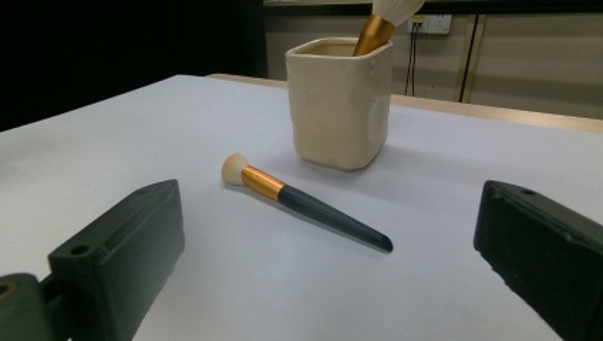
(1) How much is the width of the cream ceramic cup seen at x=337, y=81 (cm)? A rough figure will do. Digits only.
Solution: 9
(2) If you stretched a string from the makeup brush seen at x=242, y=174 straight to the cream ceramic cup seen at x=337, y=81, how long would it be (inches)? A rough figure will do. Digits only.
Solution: 5
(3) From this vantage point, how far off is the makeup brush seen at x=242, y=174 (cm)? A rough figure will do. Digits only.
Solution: 28
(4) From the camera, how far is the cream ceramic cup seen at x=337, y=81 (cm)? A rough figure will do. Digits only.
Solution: 25
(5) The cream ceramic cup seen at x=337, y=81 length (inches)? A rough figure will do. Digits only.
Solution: 5
